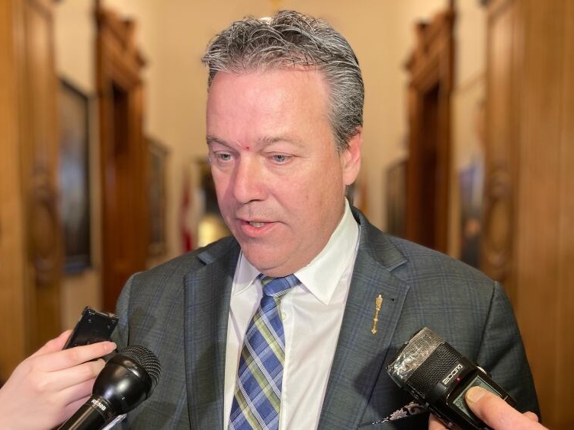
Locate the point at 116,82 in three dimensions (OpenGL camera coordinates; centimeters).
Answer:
(-171, 133, -688)

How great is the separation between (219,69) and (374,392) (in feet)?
2.54

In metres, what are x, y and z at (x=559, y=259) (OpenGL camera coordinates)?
(1.43, -0.23, -3.60)

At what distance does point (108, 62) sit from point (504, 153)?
3.98 m

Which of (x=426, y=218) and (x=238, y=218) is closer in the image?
(x=238, y=218)

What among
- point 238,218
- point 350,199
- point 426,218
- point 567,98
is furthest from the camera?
point 426,218

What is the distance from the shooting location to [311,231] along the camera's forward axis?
1.56 meters

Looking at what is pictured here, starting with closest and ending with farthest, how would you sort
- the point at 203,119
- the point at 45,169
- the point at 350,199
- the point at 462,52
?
the point at 350,199 → the point at 45,169 → the point at 462,52 → the point at 203,119

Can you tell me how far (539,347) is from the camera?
3647 millimetres

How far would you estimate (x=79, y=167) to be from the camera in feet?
18.5

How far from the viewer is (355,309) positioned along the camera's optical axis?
1570 mm

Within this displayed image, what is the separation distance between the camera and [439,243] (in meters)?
5.91

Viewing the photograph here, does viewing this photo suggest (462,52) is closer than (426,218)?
Yes

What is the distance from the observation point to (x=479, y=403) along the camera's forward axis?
1124 millimetres

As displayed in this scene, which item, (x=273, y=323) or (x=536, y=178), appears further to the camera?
(x=536, y=178)

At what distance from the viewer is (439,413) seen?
117 centimetres

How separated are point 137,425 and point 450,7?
4841 millimetres

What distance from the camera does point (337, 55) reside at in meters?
1.53

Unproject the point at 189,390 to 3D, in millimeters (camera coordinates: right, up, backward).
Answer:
(-220, -396, -1553)

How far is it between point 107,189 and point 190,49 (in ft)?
10.5

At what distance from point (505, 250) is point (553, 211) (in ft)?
1.15

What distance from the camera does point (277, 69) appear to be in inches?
57.1

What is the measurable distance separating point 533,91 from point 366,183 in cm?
523
